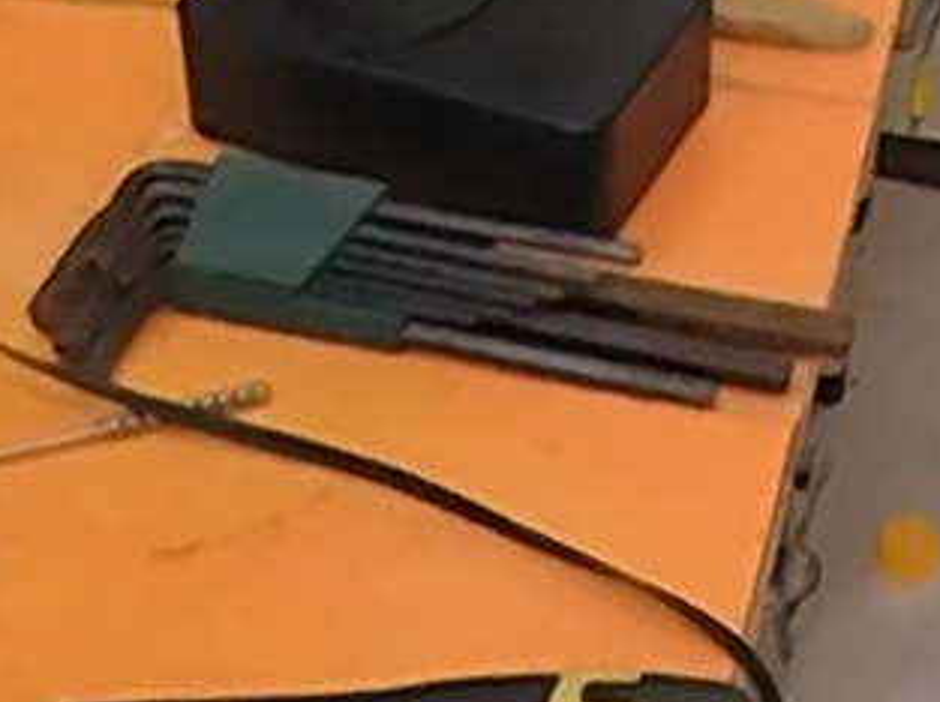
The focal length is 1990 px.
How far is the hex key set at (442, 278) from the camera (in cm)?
45.8
